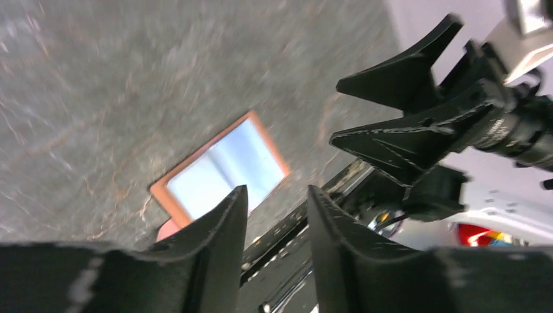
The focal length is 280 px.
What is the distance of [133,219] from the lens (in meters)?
0.281

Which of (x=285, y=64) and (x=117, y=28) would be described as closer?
(x=117, y=28)

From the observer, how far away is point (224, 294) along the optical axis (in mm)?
85

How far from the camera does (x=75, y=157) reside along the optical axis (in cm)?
25.5

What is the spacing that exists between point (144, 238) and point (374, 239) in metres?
0.271

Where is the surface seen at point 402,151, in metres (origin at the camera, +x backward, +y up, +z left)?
(-0.232, 0.005, -0.099)

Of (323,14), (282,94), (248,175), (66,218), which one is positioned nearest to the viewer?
(66,218)

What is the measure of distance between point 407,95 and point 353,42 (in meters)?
0.272

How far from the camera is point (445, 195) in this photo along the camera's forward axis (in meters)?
0.408

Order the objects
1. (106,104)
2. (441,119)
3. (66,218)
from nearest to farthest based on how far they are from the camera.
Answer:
(441,119) → (66,218) → (106,104)

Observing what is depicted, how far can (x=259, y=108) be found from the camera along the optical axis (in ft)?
1.258

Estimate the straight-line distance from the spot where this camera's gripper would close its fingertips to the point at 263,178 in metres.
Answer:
0.221

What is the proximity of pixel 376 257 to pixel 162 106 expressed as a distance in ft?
0.965

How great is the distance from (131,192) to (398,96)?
0.293m

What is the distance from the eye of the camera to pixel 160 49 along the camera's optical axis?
0.306 m

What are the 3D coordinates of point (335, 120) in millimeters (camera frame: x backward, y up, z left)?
(-479, 63, -92)

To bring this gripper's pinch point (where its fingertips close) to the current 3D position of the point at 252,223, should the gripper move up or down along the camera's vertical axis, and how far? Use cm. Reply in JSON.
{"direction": "down", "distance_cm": 6.7}

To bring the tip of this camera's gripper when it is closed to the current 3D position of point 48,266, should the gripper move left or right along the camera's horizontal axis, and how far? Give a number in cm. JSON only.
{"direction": "left", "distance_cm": 2.4}

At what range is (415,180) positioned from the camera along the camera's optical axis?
0.240m

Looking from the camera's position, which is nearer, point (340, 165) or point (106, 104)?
point (106, 104)

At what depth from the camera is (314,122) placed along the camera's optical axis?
447mm

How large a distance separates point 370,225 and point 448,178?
163 mm

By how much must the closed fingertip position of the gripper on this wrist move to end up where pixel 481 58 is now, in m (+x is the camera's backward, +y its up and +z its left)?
(-0.061, 0.093, -0.153)

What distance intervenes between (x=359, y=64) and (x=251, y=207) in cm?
34.8

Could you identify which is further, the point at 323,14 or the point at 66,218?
the point at 323,14

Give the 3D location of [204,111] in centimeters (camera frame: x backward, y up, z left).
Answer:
(-33.4, 5.5, 9.1)

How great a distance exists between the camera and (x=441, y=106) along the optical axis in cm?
20.3
